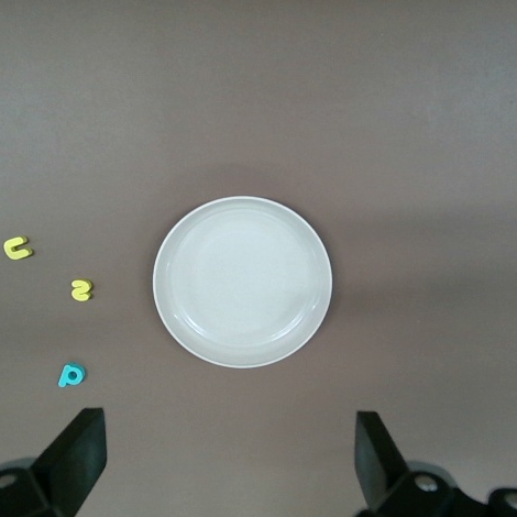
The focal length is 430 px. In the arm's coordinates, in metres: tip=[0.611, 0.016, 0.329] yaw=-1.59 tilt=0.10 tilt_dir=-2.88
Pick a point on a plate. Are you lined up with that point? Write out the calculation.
Plate: at (243, 277)
Spot straight below the gripper: (241, 256)
Error right in the image: about 0.002 m
Error up in the image: about -0.025 m
Image right, in the arm's axes = (cos(yaw), sin(yaw)) = (cos(-1.59), sin(-1.59)) = (-0.019, -1.000)
Image up, in the arm's axes = (-sin(yaw), cos(yaw)) = (1.000, -0.019)
Move = error right * image right + error up * image up = 0.002 * (-0.019, -1.000) + (-0.025) * (1.000, -0.019) = (-0.025, -0.002) m
New position = tip + move = (0.611, 0.016) + (-0.025, -0.002) = (0.586, 0.014) m
Length of the move = sqrt((-0.025)^2 + (-0.002)^2) = 0.025 m
Lined up (within 0.02 m)? 0.025 >= 0.02, so no
